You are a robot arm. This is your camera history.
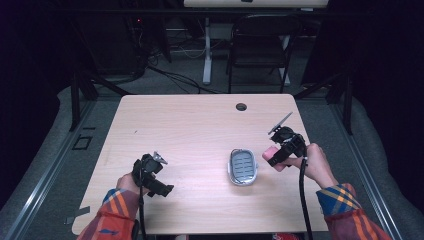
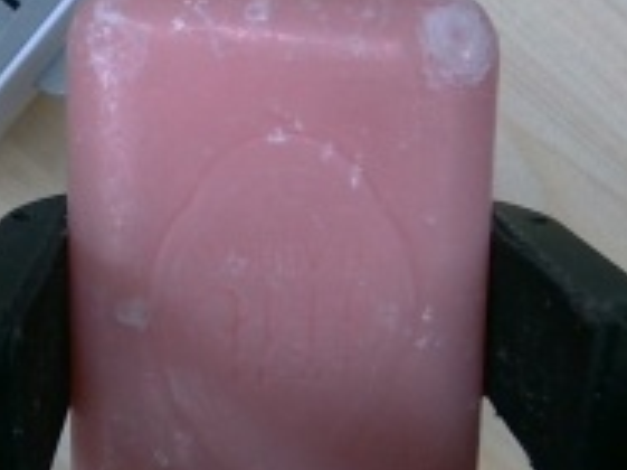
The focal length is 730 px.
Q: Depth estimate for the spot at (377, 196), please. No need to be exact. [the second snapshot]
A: roughly 0.08 m
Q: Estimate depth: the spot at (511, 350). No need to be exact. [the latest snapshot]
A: roughly 0.09 m
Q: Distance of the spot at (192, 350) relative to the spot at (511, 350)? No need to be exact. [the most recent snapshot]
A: roughly 0.04 m
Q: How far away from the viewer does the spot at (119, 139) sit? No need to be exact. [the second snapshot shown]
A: roughly 0.08 m
